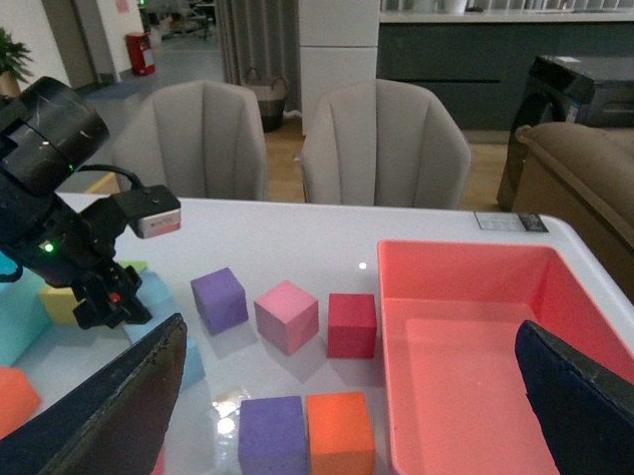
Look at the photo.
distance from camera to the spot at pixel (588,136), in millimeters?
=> Roughly 1324 mm from the viewpoint.
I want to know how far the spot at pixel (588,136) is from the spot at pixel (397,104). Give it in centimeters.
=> My estimate is 70 cm.
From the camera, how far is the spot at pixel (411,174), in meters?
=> Close to 1.21 m.
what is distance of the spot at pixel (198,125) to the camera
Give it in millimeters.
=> Depth: 1180 mm.
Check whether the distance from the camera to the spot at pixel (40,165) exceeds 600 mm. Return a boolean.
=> false
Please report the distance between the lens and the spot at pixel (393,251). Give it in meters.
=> Approximately 0.57 m.
